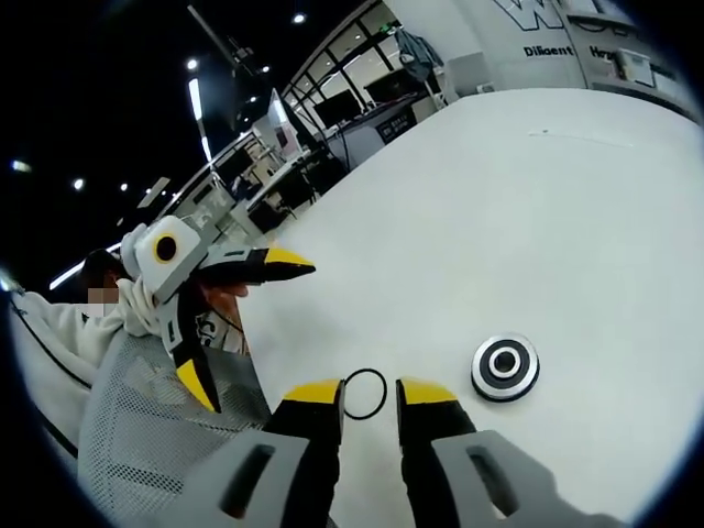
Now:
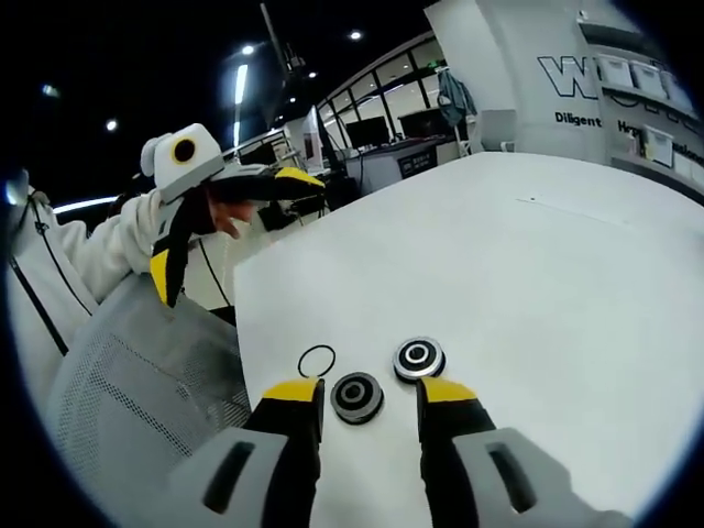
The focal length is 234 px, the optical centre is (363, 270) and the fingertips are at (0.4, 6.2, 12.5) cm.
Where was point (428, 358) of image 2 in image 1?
[519, 362]
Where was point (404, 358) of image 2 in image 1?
[486, 370]
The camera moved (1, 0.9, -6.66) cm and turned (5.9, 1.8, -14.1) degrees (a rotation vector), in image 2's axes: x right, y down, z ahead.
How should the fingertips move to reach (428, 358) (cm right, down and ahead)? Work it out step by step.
Match in image 1: (519, 362)
Lens distortion: too large to triangulate
Depth by eye ≈ 17.5 cm
Right of the camera ≈ 5.3 cm
Down from the camera ≈ 7.1 cm
Offset = (right, down, depth) - fingertips = (5.3, 7.1, 17.5) - (0.4, 6.2, 12.5) = (4.9, 0.9, 5.0) cm
Between the fingers? no
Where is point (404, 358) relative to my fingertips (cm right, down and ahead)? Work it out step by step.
Match in image 1: (486, 370)
Lens distortion: too large to triangulate
Depth by eye ≈ 18.3 cm
Right of the camera ≈ 3.4 cm
Down from the camera ≈ 7.3 cm
Offset = (right, down, depth) - fingertips = (3.4, 7.3, 18.3) - (0.4, 6.2, 12.5) = (3.0, 1.1, 5.8) cm
Between the fingers? no
